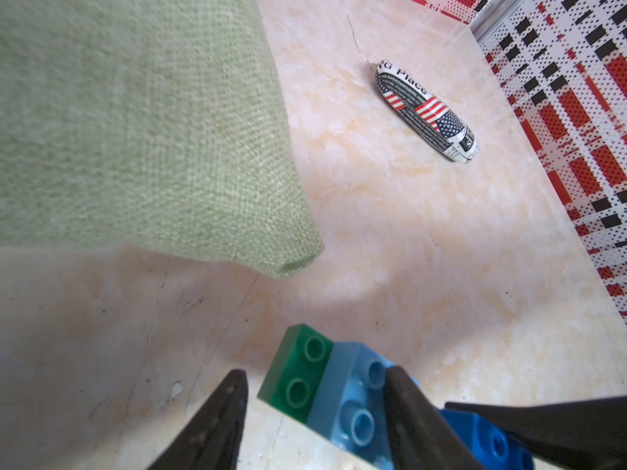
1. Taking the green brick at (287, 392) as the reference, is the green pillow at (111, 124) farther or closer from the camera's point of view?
closer
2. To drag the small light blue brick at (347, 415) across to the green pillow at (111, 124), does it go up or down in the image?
up
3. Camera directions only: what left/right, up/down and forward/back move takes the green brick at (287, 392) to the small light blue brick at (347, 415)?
right by 2.1 centimeters, down by 0.1 centimeters and back by 1.1 centimeters
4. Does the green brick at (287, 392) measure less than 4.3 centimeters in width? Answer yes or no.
yes
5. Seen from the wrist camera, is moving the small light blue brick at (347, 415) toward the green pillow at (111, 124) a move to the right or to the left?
left
